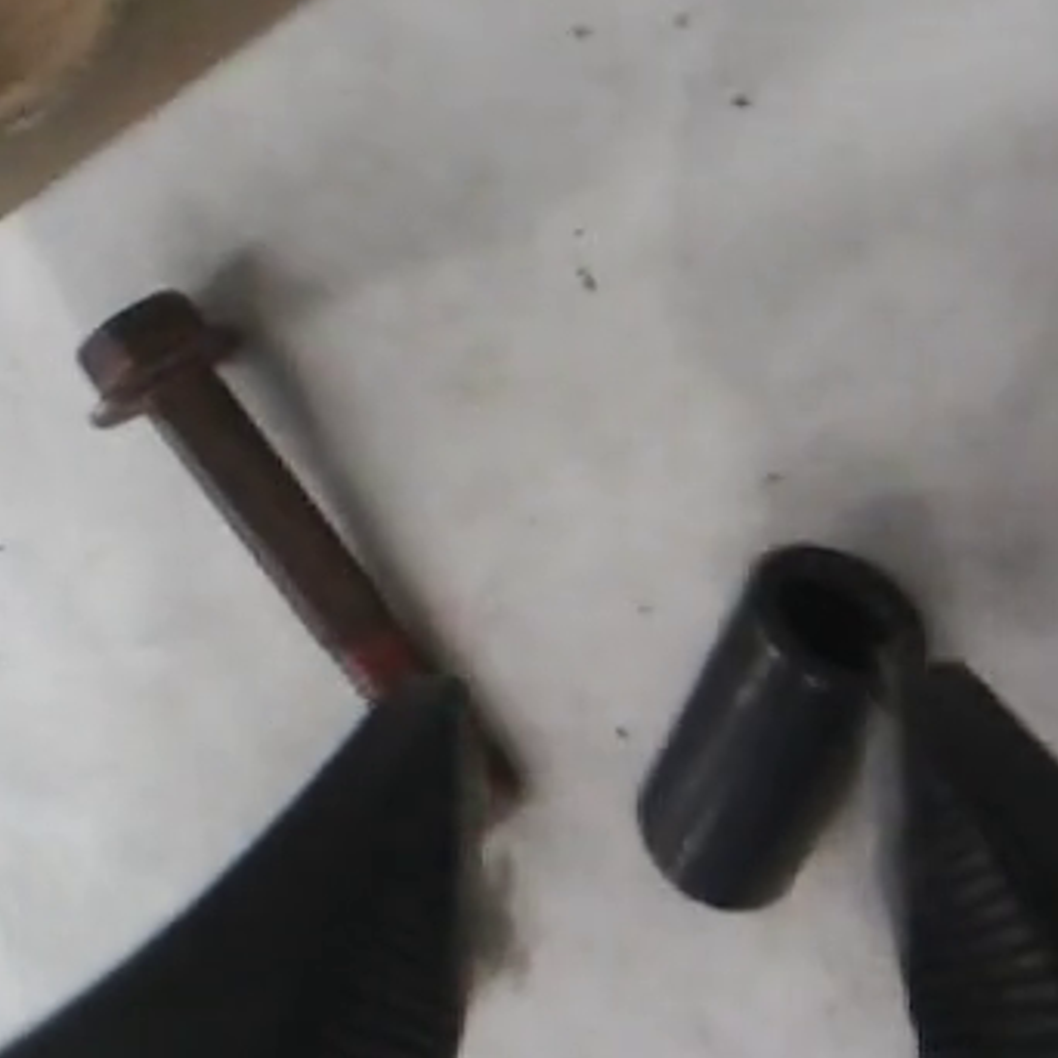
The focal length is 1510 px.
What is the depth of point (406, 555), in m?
0.18
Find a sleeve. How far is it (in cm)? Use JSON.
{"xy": [768, 719], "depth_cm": 13.7}
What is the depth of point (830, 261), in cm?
13.7
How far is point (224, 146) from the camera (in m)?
0.18
